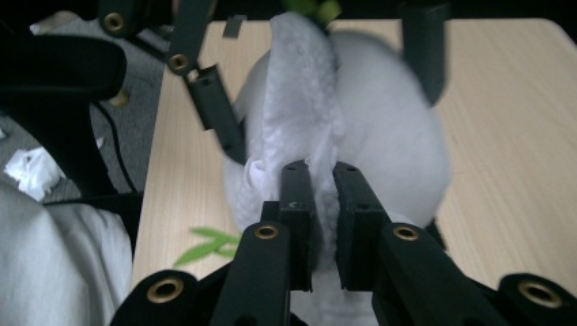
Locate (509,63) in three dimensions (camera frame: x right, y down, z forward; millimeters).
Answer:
(317, -143, 420)

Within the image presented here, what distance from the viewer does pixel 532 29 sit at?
1.515 ft

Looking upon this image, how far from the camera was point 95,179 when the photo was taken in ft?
1.554

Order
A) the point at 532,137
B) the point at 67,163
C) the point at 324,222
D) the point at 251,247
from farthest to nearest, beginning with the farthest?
the point at 67,163 > the point at 532,137 > the point at 324,222 > the point at 251,247

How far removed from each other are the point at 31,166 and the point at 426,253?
127.0cm

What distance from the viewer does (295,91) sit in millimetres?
95

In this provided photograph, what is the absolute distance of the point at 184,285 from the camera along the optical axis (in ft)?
0.186

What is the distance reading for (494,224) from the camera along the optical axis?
29.4 cm

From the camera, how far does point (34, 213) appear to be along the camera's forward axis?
1.030 ft

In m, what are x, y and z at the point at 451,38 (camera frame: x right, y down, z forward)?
(0.245, -0.187, 0.442)

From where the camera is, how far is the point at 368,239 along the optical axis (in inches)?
2.85

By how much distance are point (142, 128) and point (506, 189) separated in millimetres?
1140

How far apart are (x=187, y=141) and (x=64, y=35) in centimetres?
18.8

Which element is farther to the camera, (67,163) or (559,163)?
(67,163)

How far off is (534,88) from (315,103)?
0.448 meters

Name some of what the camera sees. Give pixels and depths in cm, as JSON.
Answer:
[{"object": "plush toy", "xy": [396, 129], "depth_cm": 10.4}, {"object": "white wipe", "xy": [300, 88], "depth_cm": 9.5}]

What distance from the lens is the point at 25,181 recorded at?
957 mm

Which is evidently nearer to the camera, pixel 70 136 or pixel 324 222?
pixel 324 222
